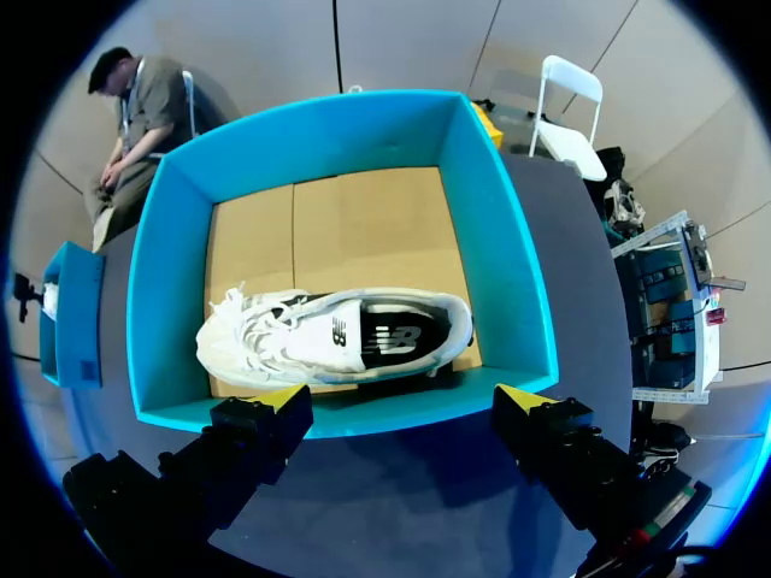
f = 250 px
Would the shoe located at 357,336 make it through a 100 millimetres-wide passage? yes
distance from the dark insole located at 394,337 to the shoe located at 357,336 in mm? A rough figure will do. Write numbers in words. seventy-three millimetres
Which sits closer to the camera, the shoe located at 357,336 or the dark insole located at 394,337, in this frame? the shoe
